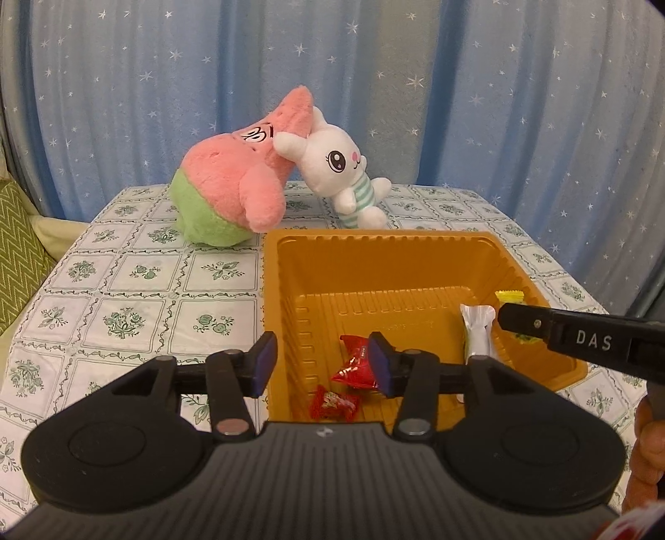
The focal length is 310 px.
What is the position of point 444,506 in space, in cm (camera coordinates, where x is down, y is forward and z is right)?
(4.1, 3.7, 2.0)

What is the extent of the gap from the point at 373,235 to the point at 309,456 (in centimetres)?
27.4

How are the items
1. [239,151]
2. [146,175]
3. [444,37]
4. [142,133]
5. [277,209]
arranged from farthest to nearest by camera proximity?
[146,175] > [142,133] > [444,37] > [239,151] > [277,209]

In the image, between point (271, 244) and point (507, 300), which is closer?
point (507, 300)

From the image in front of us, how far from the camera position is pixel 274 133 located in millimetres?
380

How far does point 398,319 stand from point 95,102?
94.6 centimetres

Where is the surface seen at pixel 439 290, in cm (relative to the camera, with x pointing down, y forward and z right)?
(3.2, 35.3, 13.9)

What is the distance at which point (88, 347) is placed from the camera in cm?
23.4

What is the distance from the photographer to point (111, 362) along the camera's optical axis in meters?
0.230

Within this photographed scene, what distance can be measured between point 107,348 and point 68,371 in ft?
0.167

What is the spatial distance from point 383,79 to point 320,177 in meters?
0.329

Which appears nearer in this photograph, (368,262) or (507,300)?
(507,300)

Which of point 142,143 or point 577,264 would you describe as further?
point 577,264

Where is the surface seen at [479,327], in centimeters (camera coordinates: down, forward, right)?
(6.5, 27.7, 15.4)

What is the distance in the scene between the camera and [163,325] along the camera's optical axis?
0.275m

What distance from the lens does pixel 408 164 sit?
0.618 metres

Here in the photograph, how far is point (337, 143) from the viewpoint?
38.8cm

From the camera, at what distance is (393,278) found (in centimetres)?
33.8

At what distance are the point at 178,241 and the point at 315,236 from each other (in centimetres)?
21.1

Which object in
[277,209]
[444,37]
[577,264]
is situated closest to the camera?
[277,209]

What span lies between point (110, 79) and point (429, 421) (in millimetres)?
953

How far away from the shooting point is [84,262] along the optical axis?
1.091 ft

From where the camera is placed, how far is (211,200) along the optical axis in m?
0.331
